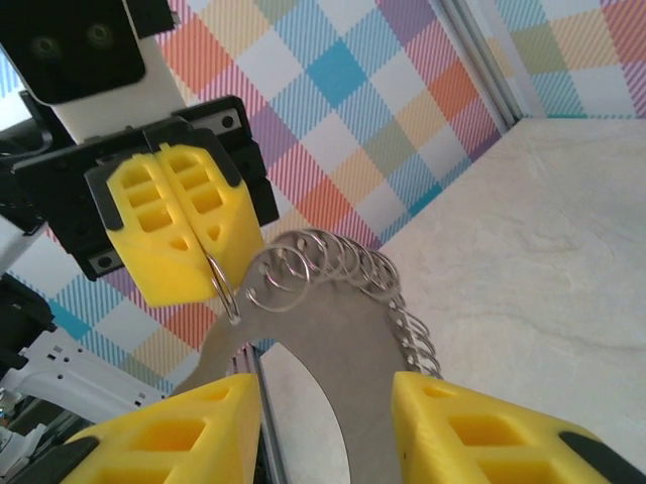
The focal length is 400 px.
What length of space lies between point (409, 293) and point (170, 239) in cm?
53.6

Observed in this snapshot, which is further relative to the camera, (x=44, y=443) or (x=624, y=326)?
(x=44, y=443)

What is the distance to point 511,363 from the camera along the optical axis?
0.432m

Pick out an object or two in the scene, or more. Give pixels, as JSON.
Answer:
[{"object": "keyring", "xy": [308, 274]}]

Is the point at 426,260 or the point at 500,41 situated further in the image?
the point at 500,41

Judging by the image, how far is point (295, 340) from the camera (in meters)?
0.127

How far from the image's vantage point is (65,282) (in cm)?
69.7

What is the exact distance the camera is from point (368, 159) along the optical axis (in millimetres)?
786

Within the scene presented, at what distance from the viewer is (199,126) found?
0.190m

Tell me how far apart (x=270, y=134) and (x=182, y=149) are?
0.585 m

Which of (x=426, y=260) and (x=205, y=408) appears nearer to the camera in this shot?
(x=205, y=408)

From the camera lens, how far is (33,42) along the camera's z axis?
13.1 centimetres

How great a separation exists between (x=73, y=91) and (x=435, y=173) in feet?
2.543

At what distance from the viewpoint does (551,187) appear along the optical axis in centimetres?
59.0

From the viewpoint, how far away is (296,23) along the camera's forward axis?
67.8cm

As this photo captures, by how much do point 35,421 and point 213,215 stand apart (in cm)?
153.6

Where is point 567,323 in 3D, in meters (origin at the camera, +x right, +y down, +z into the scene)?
(0.269, 0.086, 0.423)

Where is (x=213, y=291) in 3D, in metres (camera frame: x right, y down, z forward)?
(-0.034, 0.016, 0.129)
